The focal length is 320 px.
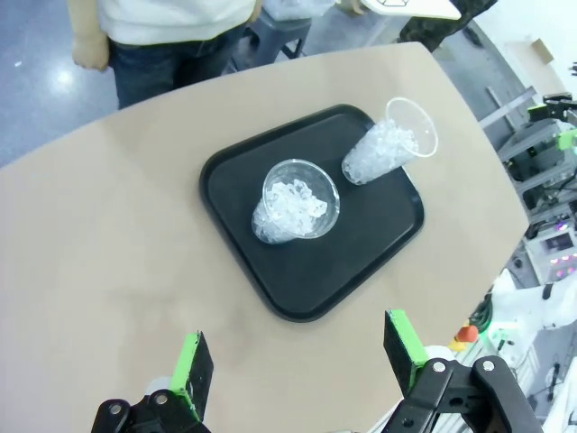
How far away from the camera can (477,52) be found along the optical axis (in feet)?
9.09

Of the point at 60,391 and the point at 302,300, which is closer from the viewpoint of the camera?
the point at 60,391

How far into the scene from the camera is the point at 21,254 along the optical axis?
0.31 meters

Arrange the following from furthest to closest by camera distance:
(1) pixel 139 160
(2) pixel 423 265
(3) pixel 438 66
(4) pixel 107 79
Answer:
(4) pixel 107 79 > (3) pixel 438 66 > (2) pixel 423 265 > (1) pixel 139 160

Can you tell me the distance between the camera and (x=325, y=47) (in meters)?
1.84

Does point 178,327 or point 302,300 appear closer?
point 178,327

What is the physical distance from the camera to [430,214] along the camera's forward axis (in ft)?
1.96

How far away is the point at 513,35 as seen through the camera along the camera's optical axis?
256.2 cm

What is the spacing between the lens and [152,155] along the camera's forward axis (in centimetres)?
40.8

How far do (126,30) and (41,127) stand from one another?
3.485 ft

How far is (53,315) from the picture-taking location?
1.022ft

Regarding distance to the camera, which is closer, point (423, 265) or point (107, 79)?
point (423, 265)

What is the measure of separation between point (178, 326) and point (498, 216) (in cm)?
75.1

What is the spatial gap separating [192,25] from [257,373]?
60.0 centimetres

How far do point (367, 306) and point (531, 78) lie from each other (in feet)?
7.12

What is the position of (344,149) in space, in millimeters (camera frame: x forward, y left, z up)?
(542, -85, 146)

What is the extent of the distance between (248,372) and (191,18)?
0.58m

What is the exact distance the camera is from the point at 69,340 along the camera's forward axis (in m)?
0.31

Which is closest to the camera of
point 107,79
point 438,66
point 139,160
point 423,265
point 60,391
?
point 60,391

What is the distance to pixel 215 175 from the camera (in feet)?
1.43

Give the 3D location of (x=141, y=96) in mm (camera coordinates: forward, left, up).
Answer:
(670, 366, 330)

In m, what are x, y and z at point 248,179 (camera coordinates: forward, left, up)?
(0.455, 0.067, 0.077)

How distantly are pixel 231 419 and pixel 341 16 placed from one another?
250.4 centimetres
